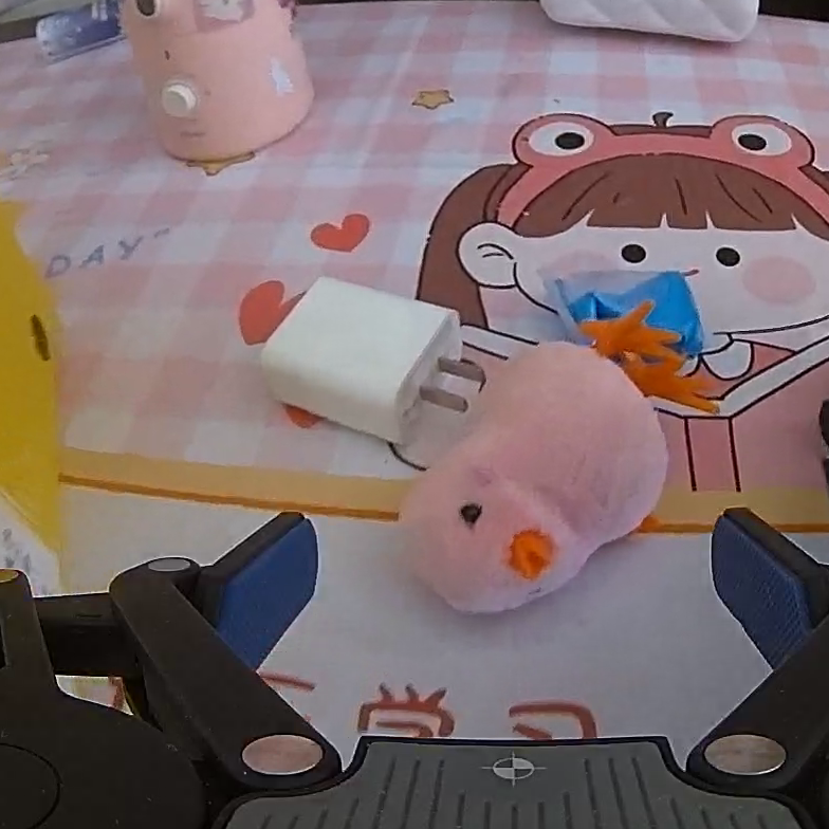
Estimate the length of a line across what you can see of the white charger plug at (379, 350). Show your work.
True size ≈ 4.4 cm
Edges: (341, 427), (406, 298)
Size in pixels = sqrt((406 - 341)^2 + (427 - 298)^2) = 144 px
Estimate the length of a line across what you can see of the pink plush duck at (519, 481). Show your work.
True size ≈ 7.3 cm
Edges: (408, 570), (640, 387)
Size in pixels = sqrt((640 - 408)^2 + (570 - 387)^2) = 295 px
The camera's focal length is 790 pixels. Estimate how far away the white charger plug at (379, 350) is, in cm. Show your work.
Distance = focal length * true size / size in pixels = 790 * 4.4 / 144 = 24.1 cm
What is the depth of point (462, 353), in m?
0.263
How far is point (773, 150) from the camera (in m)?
0.339
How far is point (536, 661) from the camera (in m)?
0.189
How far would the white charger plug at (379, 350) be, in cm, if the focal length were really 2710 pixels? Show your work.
Distance = focal length * true size / size in pixels = 2710 * 4.4 / 144 = 82.8 cm
